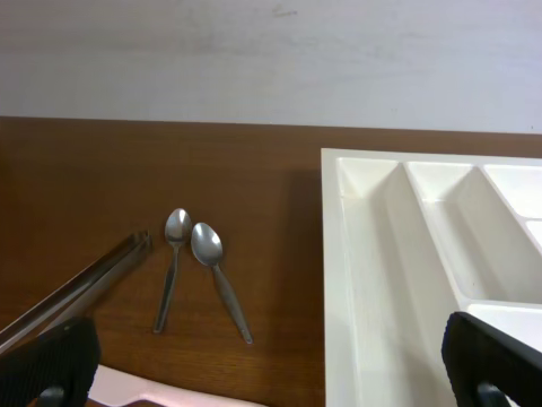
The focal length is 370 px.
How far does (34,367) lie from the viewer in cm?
7.2

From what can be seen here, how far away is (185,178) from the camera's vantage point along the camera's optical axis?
48.4 centimetres

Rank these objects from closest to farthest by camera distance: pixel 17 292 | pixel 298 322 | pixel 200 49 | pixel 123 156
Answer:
pixel 298 322, pixel 17 292, pixel 123 156, pixel 200 49

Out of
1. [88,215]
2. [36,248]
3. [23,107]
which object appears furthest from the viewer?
[23,107]

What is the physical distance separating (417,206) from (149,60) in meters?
0.474

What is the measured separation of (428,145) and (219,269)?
38.8cm

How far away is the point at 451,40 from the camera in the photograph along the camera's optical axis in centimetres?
53.4

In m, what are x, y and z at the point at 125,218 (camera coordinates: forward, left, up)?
(0.412, 0.163, -0.017)

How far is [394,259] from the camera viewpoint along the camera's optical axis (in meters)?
0.358

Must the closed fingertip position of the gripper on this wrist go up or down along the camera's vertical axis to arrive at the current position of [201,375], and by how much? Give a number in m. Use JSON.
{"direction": "down", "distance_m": 0.088}

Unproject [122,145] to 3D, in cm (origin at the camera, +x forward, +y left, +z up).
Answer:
(56.5, 22.9, 9.0)

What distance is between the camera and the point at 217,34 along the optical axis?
1.843 feet

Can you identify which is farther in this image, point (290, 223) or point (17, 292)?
point (290, 223)

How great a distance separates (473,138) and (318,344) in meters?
0.460

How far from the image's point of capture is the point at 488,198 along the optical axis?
0.378 meters

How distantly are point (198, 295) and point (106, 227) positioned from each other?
15.1cm

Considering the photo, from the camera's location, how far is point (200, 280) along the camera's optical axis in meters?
0.332

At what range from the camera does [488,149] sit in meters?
0.544

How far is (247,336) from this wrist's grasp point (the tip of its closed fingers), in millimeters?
202

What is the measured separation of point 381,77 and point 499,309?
0.420 m

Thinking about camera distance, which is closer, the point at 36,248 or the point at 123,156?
the point at 36,248

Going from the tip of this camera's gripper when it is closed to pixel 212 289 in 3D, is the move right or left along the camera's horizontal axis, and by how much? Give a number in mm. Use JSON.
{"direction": "left", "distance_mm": 51}

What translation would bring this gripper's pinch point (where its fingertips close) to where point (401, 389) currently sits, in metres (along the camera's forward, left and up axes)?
(0.156, -0.091, -0.095)

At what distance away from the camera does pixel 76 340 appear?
8.6 cm

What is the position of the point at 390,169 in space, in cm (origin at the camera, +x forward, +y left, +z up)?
(42.3, -13.8, 4.0)

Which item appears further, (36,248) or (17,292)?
(36,248)

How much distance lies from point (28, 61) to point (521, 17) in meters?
0.768
